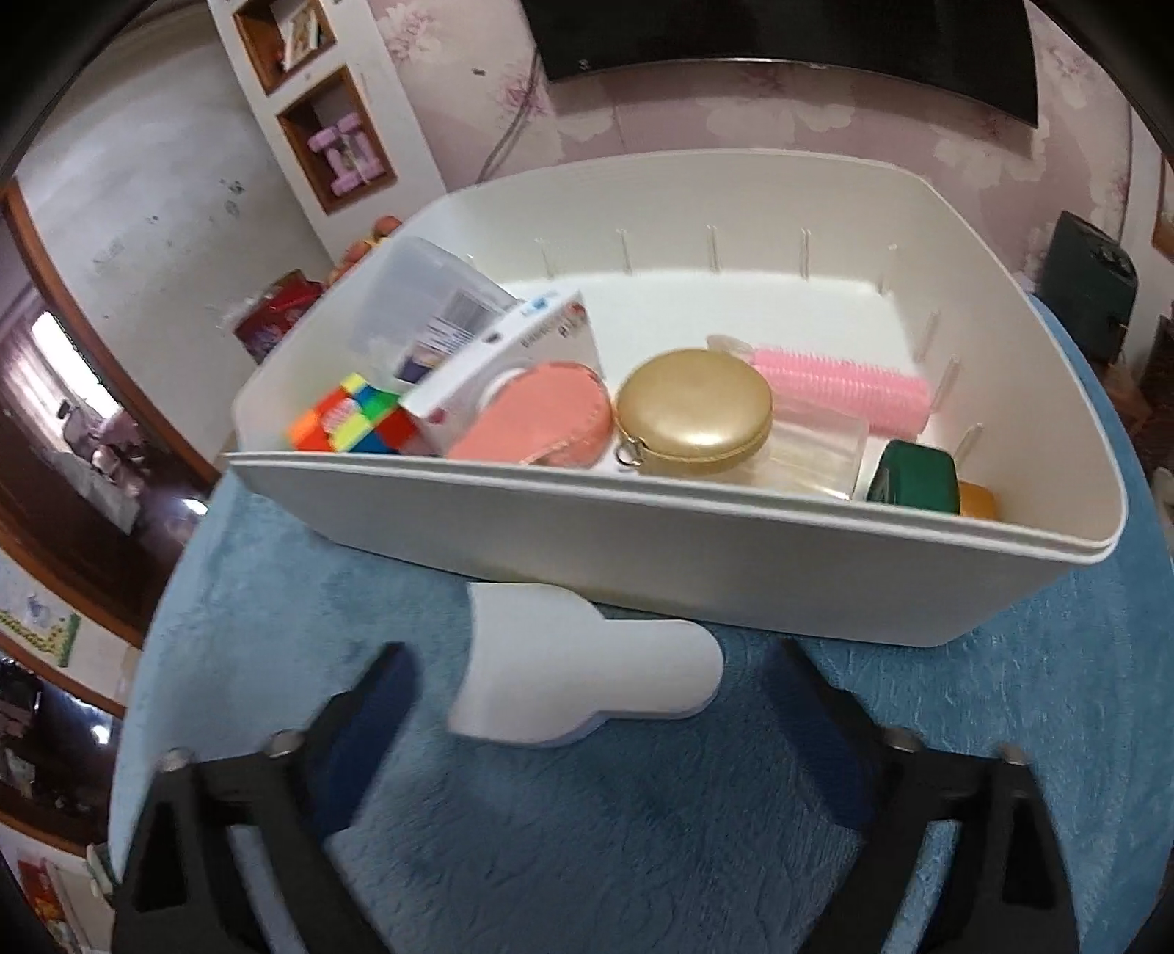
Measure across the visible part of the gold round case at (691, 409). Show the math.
Physical size ≈ 5.2 cm
Edges: (614, 409), (773, 409)
Apparent size = 773 - 614 = 159 px
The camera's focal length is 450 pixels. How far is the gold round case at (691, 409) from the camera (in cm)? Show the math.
Depth = focal length × physical size / apparent size = 450 × 5.2 / 159 = 14.7 cm
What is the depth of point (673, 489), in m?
0.077
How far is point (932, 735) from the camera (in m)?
0.102
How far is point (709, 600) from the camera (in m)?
0.120
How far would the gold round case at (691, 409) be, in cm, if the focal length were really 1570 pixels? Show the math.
Depth = focal length × physical size / apparent size = 1570 × 5.2 / 159 = 51.3 cm
